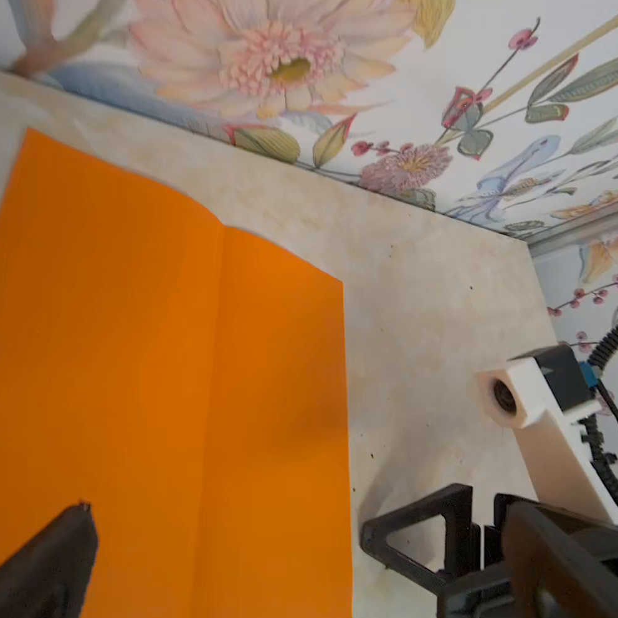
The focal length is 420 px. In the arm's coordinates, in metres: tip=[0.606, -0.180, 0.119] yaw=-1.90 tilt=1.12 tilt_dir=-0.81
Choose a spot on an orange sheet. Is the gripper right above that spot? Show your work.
Orange sheet: at (142, 387)
Where the gripper would land: (116, 523)
Error right in the image ≈ 0.002 m
Error up in the image ≈ 0.050 m
Image right, in the arm's axes = (cos(yaw), sin(yaw)) = (cos(-1.90), sin(-1.90)) = (-0.323, -0.946)
Image up, in the arm's axes = (-sin(yaw), cos(yaw)) = (0.946, -0.323)
Move = error right × image right + error up × image up = 0.002 × (-0.323, -0.946) + 0.050 × (0.946, -0.323) = (0.047, -0.018) m
New position = tip + move = (0.606, -0.180) + (0.047, -0.018) = (0.653, -0.198) m
Distance to move = √(0.047² + (-0.018)²) = 0.050 m
Lined up (within 0.02 m)? 0.050 ≥ 0.02, so no
